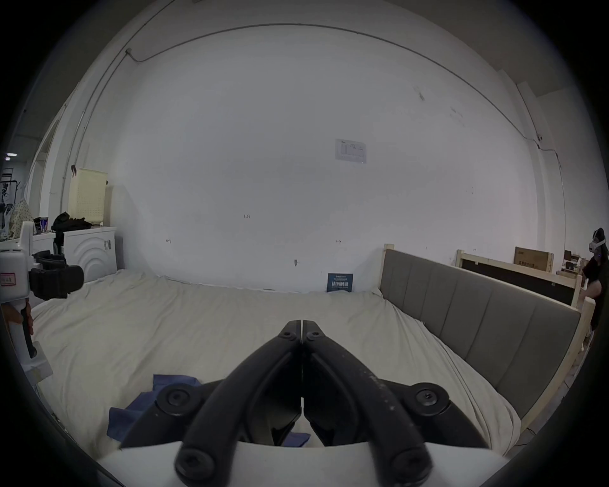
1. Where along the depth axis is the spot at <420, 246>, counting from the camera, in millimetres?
1221 millimetres.
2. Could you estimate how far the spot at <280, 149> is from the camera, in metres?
1.095 metres.
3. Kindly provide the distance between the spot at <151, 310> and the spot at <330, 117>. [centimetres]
158.4 centimetres.
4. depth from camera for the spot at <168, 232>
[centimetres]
109.7 centimetres.
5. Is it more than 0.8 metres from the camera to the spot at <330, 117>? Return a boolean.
True
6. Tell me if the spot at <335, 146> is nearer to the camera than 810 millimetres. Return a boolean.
False
